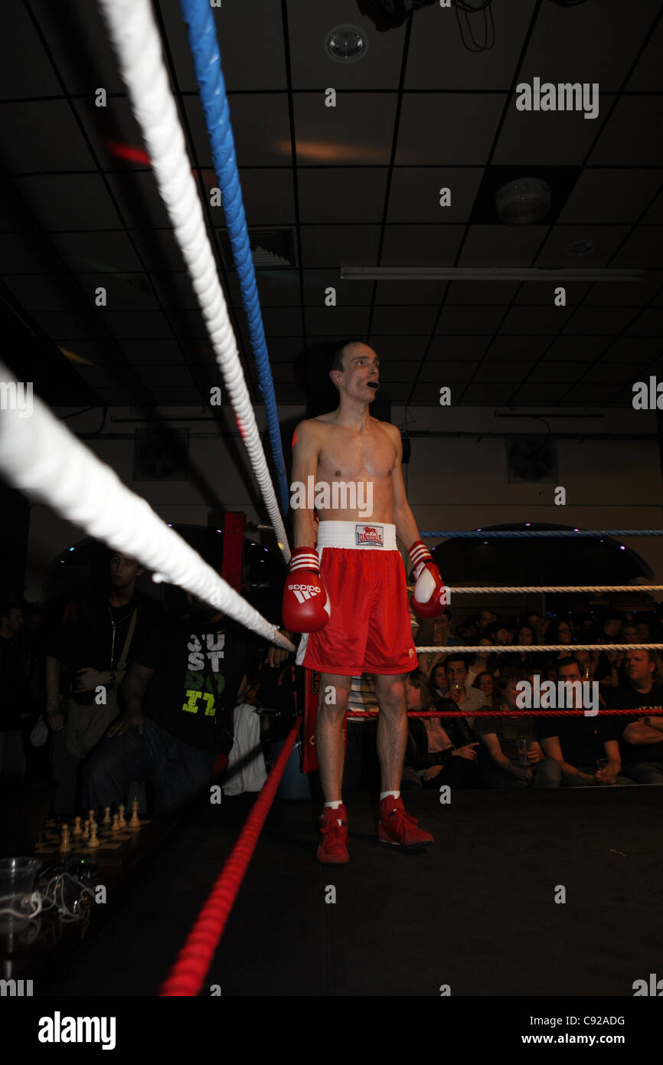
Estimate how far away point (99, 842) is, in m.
1.644
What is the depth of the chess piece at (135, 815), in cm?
178.4
